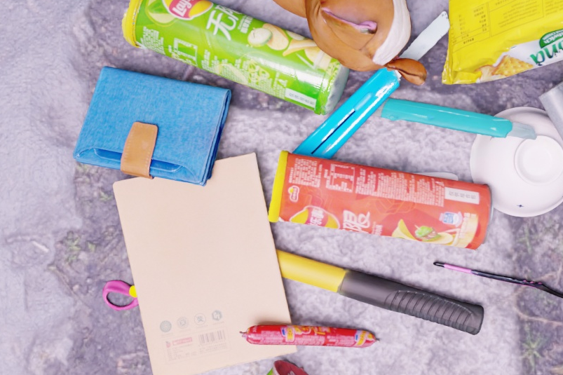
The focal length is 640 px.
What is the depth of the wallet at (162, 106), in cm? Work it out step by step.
Edges: (86, 113), (219, 139)
True size ≈ 13.4 cm
Size in the image = √((219 - 86)² + (139 - 113)²) = 136 px
Depth = focal length · true size / size in the image = 640 · 13.4 / 136 = 63.1 cm
